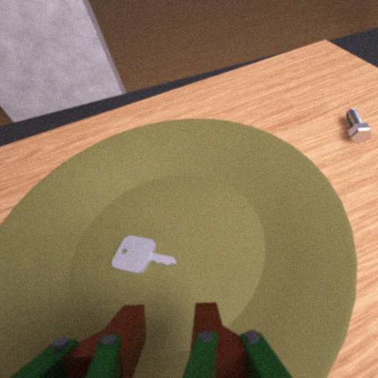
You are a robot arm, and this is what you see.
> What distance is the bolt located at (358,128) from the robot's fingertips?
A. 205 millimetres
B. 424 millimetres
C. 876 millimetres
A
